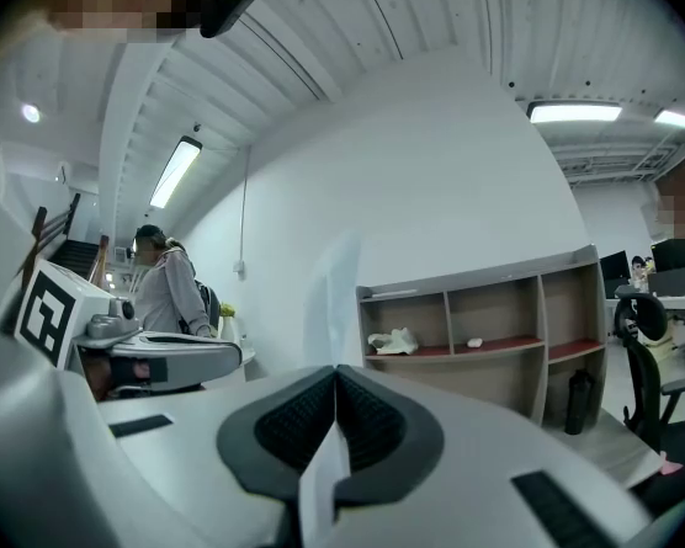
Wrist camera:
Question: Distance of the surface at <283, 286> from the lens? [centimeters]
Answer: 111.2 centimeters or so.

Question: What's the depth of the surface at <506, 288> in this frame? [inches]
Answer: Roughly 21.9 inches.

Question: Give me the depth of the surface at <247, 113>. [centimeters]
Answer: It's about 124.5 centimeters away.

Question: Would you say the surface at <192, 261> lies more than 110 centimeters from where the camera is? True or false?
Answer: true

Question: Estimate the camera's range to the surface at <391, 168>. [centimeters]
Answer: Maybe 84.4 centimeters.

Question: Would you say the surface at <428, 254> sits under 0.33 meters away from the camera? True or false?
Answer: false

